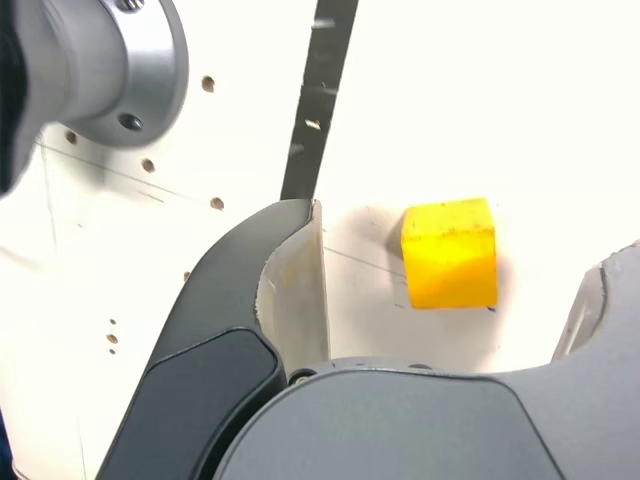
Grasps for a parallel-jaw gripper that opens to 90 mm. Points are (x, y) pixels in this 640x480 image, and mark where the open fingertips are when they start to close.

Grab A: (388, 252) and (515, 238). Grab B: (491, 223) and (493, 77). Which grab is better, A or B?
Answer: A

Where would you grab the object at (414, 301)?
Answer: [[389, 248], [514, 239]]

